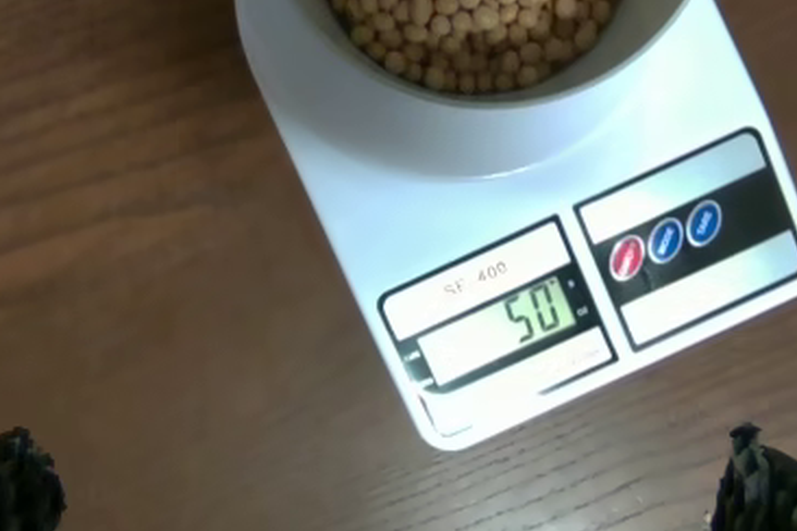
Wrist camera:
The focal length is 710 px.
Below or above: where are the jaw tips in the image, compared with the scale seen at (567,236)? below
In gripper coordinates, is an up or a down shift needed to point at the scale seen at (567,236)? down
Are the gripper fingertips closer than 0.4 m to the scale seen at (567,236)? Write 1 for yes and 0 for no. 1
